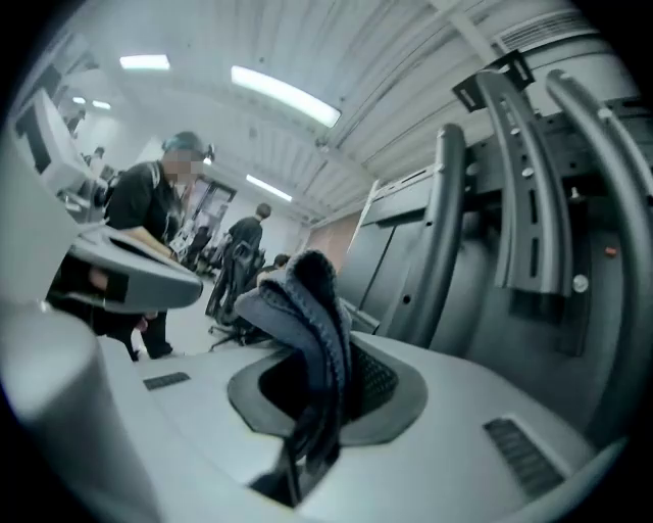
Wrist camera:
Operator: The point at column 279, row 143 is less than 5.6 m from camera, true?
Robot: Yes
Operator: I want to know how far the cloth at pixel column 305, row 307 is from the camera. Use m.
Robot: Approximately 0.07 m
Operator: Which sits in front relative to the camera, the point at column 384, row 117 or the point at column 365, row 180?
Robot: The point at column 384, row 117
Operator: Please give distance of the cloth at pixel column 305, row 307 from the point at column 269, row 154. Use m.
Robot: Approximately 3.62 m
